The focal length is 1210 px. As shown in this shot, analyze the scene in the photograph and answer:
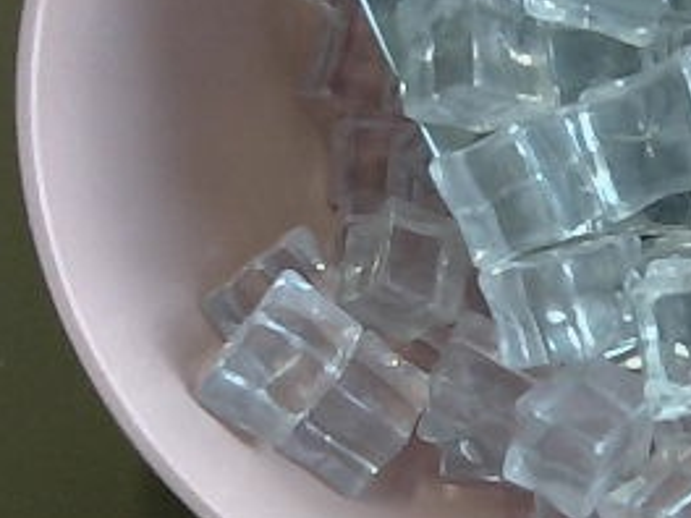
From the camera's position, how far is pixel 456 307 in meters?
0.250

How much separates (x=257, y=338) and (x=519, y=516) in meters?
0.069

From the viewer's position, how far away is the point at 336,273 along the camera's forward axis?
26.1 cm

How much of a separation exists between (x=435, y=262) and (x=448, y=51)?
0.049 meters

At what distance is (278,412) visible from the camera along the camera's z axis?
241 mm

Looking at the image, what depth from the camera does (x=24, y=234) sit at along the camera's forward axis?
32.3cm

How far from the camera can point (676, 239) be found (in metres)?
0.223

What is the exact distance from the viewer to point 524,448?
0.751 feet

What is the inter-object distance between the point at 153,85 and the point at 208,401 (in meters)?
0.065

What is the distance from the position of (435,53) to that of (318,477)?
3.46 inches

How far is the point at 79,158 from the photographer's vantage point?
231 millimetres

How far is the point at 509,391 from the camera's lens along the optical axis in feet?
0.777

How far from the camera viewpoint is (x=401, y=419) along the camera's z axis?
0.808 ft

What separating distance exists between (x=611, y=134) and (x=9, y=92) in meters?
0.175

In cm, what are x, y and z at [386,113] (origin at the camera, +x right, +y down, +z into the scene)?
(1.0, -3.3, 28.3)

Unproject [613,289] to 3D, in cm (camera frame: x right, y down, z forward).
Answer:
(4.9, 0.5, 21.8)

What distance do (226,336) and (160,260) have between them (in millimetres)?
20

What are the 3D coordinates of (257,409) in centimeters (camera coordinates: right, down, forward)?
(-1.7, 2.9, 24.0)
